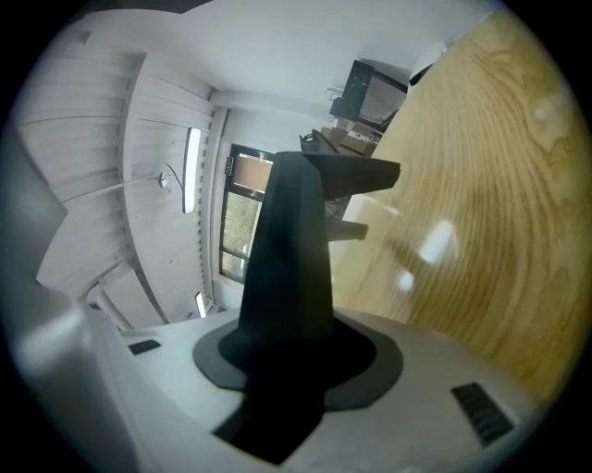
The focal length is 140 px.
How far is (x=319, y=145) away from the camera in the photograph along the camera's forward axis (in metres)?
1.06

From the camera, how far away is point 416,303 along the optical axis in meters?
0.08

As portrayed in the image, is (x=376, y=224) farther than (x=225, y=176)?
No

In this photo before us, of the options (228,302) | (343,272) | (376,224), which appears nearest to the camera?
(376,224)

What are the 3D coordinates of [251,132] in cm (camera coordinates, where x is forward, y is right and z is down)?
(186.8, -74.6, -161.0)

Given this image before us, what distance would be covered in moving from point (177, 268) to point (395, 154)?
3.37m

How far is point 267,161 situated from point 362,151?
5.170ft

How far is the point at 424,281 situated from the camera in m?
0.08

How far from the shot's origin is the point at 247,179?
96.65 inches

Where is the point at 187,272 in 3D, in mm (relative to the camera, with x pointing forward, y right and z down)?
(2553, -2463, 885)

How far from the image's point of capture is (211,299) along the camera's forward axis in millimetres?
3653

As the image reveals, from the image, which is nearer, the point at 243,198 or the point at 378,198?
the point at 378,198

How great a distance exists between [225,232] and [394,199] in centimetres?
339.1

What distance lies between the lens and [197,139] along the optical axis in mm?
1283

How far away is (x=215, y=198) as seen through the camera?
7.853ft

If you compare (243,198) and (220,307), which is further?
(220,307)

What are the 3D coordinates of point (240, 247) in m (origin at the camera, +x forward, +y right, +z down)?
(3.143, -1.374, 0.328)

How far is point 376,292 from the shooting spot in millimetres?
133

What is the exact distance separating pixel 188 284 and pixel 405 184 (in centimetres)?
390.9

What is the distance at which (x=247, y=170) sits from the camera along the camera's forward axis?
237.9 centimetres

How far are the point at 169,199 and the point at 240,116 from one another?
1707 mm

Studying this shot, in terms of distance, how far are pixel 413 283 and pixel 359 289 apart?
0.08m

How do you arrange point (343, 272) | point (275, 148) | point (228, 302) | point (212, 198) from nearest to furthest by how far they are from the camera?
point (343, 272) → point (275, 148) → point (212, 198) → point (228, 302)
